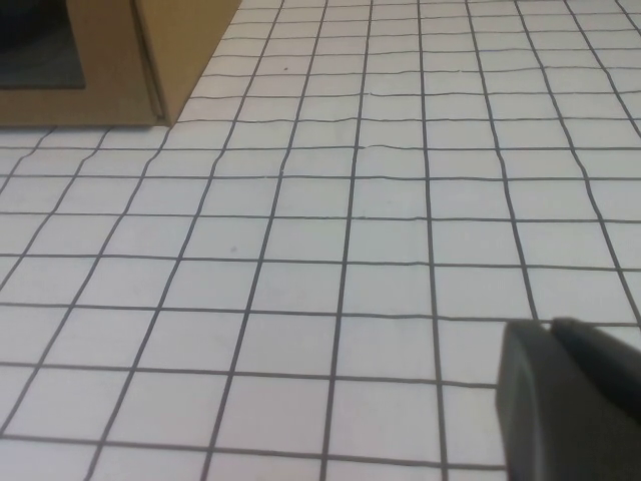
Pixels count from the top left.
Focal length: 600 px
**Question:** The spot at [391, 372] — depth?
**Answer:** 0.283 metres

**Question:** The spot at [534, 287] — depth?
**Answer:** 0.318 metres

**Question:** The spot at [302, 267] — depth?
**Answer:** 0.342 metres

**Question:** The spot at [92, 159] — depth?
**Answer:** 0.446 metres

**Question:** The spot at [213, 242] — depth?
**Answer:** 0.365 metres

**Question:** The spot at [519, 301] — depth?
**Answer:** 0.311 metres

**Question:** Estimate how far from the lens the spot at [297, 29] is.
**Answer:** 0.606 metres

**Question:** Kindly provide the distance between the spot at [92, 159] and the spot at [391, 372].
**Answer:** 0.283 metres

